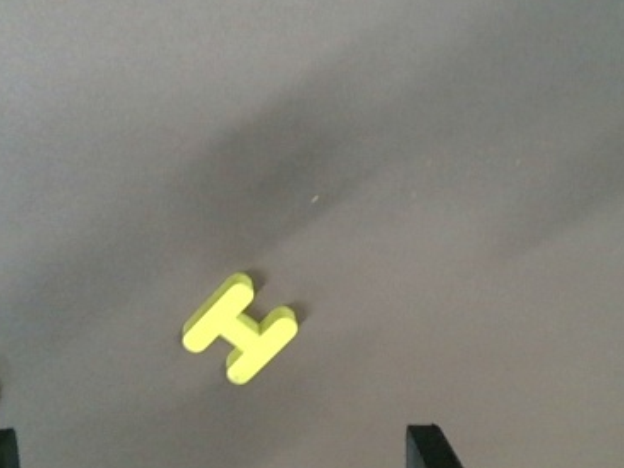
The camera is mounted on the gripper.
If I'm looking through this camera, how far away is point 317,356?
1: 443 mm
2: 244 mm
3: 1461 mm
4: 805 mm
2

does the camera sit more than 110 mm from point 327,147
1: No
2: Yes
2

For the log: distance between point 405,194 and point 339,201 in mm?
22 mm

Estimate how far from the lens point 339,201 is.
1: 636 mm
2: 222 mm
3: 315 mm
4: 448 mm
2

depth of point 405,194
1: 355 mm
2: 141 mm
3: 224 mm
3

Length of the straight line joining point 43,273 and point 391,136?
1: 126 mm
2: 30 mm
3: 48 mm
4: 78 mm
1

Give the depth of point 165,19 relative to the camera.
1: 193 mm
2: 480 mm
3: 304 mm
1

